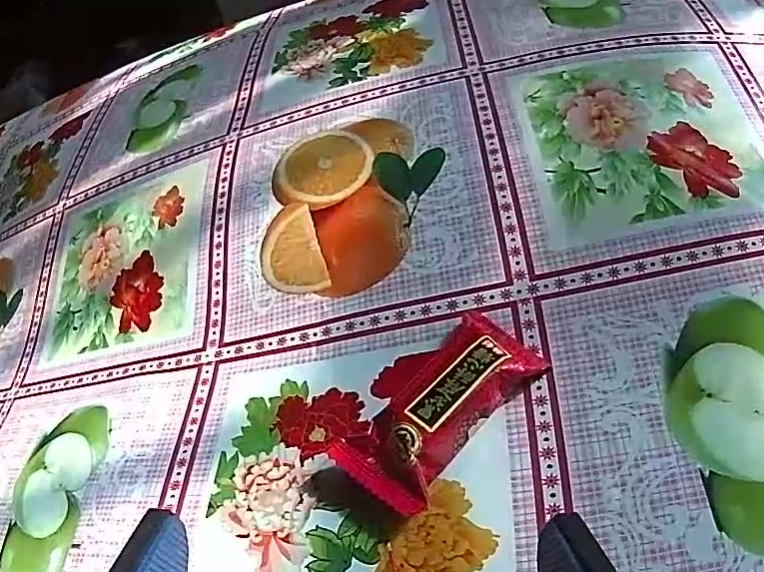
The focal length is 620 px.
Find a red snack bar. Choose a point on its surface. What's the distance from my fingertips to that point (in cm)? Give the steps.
Where the fingertips would meet: at (364, 526), depth ~ 12.9 cm
Red snack bar: at (444, 390), depth ~ 17.5 cm
Forward = object depth - fingertip depth = 17.5 - 12.9 = 4.6 cm
Right of the fingertips ~ 2.3 cm
Down from the fingertips ~ -2.7 cm
Distance = sqrt(forward**2 + right**2 + down**2) = sqrt(4.6**2 + 2.3**2 + (-2.7)**2) = 5.8 cm
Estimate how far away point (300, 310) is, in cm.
23.4
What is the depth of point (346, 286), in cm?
23.0
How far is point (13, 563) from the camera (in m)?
0.201
